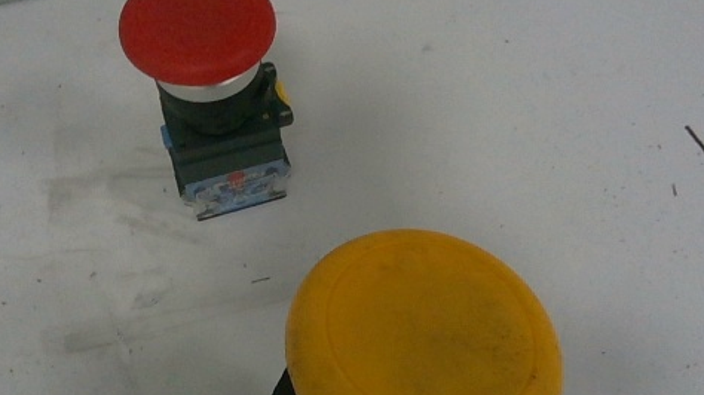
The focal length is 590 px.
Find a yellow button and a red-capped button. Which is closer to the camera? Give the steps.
Yellow button: at (424, 358), depth ≈ 7.2 cm
Red-capped button: at (196, 24), depth ≈ 14.1 cm
Compare the depths: 7.2 < 14.1
Closer: yellow button
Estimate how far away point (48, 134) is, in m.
0.214
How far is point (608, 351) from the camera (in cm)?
18.6
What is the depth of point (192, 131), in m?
0.167
